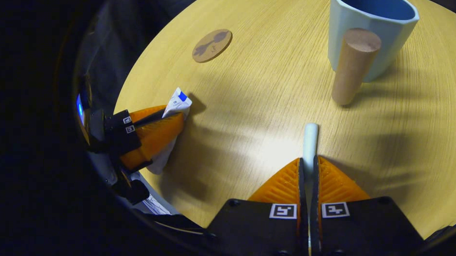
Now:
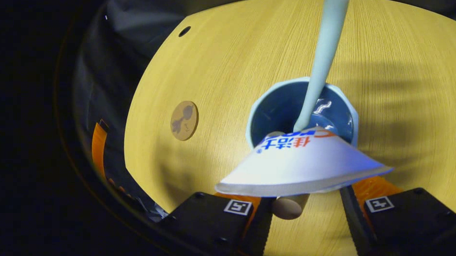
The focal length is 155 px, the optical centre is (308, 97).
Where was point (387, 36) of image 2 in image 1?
hidden
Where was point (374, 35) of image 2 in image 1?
hidden
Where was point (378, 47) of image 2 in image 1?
hidden
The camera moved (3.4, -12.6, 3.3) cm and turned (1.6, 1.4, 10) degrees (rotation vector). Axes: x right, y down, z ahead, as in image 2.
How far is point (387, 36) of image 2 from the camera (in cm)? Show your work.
Same point in image 1: hidden, so can't triangulate
Depth by eye ≈ 24.6 cm
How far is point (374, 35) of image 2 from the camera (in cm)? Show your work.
Same point in image 1: hidden, so can't triangulate
Depth by eye ≈ 25.0 cm
